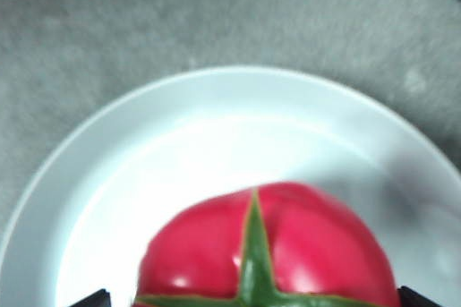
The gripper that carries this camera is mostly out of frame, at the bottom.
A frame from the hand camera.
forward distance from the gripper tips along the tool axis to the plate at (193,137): 57 mm
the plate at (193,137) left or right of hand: left
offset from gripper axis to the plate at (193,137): left 25 mm, up 38 mm
